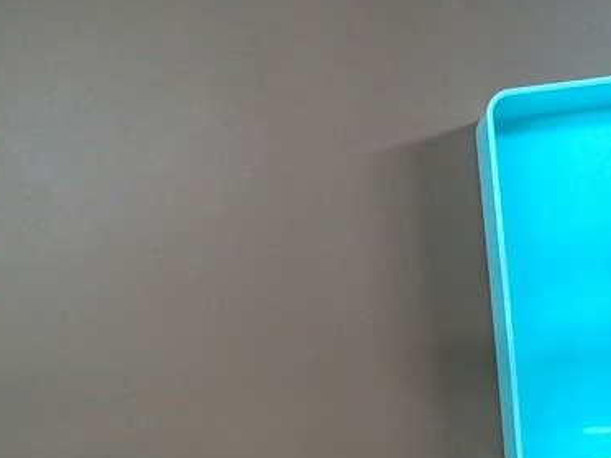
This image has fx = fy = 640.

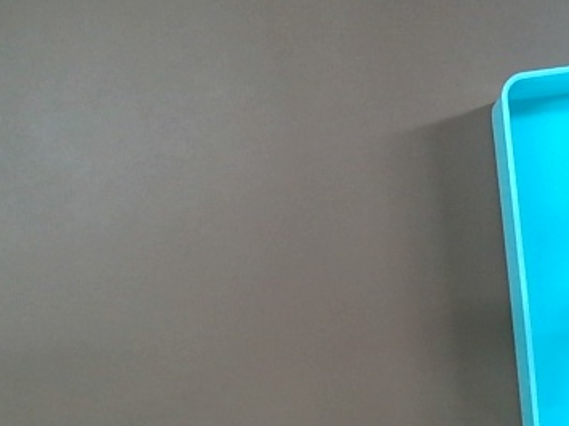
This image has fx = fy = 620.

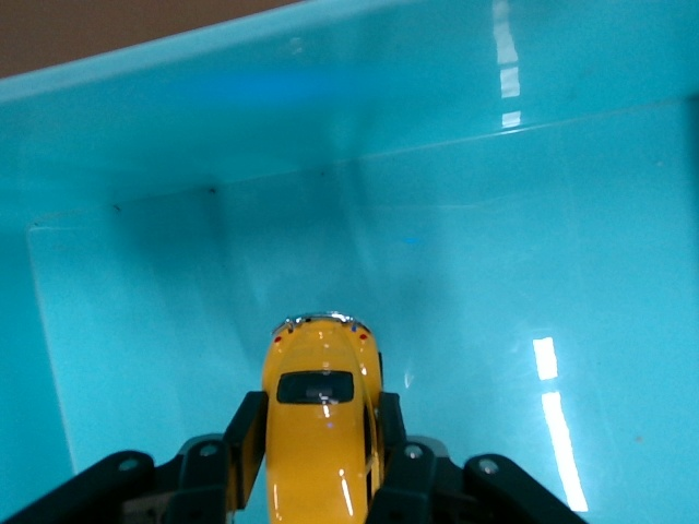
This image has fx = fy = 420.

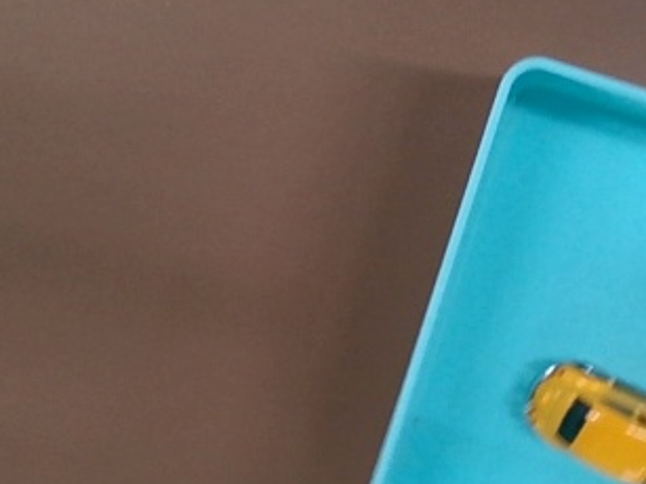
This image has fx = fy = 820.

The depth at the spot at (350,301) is 455 mm.
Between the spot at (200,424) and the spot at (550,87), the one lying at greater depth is the spot at (200,424).
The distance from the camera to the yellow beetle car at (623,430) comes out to 409 mm.
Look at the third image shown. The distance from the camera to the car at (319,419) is 142 mm.
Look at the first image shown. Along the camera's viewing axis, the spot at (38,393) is 552 mm out.
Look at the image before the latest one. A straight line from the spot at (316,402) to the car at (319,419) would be 6 mm long.
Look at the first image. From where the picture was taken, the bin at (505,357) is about 450 mm away.
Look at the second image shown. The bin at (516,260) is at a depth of 413 mm.
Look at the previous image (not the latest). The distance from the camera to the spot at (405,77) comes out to 109 mm.
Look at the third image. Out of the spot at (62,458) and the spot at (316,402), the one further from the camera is the spot at (62,458).
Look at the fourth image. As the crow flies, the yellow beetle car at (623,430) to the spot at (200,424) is 242 mm.
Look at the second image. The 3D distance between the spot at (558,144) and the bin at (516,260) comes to 126 mm.
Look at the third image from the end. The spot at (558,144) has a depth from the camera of 479 mm.
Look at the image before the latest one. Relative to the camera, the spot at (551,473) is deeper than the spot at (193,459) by 64 mm.
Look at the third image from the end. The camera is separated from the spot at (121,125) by 536 mm.
